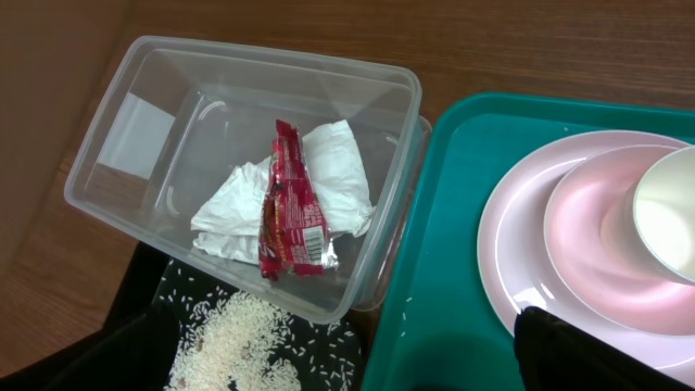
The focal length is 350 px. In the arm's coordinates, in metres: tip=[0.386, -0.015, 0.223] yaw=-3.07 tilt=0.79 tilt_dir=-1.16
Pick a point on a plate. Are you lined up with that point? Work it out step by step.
Plate: pixel (522, 284)
Where the gripper would land if lowered vertically: (429, 306)
Error right in the picture ≈ 0.073 m
Error up in the picture ≈ 0.018 m
Picture right, in the arm's axes = (cos(yaw), sin(yaw)) = (cos(-3.07), sin(-3.07)) = (-0.997, -0.072)
Picture up, in the arm's axes = (-sin(yaw), cos(yaw)) = (0.072, -0.997)
Move = error right × picture right + error up × picture up = 0.073 × (-0.997, -0.072) + 0.018 × (0.072, -0.997) = (-0.071, -0.023) m
Goal = tip + move = (0.386, -0.015) + (-0.071, -0.023) = (0.315, -0.038) m
Length of the move = √((-0.071)² + (-0.023)²) = 0.075 m
Lined up (within 0.02 m)? 0.075 ≥ 0.02, so no
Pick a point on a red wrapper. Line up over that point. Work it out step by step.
Red wrapper: pixel (293, 238)
Where the gripper would land if lowered vertically: (429, 306)
Error right in the picture ≈ -0.104 m
Error up in the picture ≈ 0.055 m
Picture right, in the arm's axes = (cos(yaw), sin(yaw)) = (cos(-3.07), sin(-3.07)) = (-0.997, -0.072)
Picture up, in the arm's axes = (-sin(yaw), cos(yaw)) = (0.072, -0.997)
Move = error right × picture right + error up × picture up = -0.104 × (-0.997, -0.072) + 0.055 × (0.072, -0.997) = (0.108, -0.047) m
Goal = tip + move = (0.386, -0.015) + (0.108, -0.047) = (0.494, -0.062) m
Length of the move = √(0.108² + (-0.047)²) = 0.118 m
Already lined up (within 0.02 m)? 0.118 ≥ 0.02, so no
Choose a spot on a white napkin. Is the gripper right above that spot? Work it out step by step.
White napkin: pixel (228, 217)
Where the gripper would land if lowered vertically: (429, 306)
Error right in the picture ≈ -0.166 m
Error up in the picture ≈ 0.074 m
Picture right, in the arm's axes = (cos(yaw), sin(yaw)) = (cos(-3.07), sin(-3.07)) = (-0.997, -0.072)
Picture up, in the arm's axes = (-sin(yaw), cos(yaw)) = (0.072, -0.997)
Move = error right × picture right + error up × picture up = -0.166 × (-0.997, -0.072) + 0.074 × (0.072, -0.997) = (0.171, -0.062) m
Goal = tip + move = (0.386, -0.015) + (0.171, -0.062) = (0.557, -0.077) m
Length of the move = √(0.171² + (-0.062)²) = 0.182 m
Lined up (within 0.02 m)? 0.182 ≥ 0.02, so no
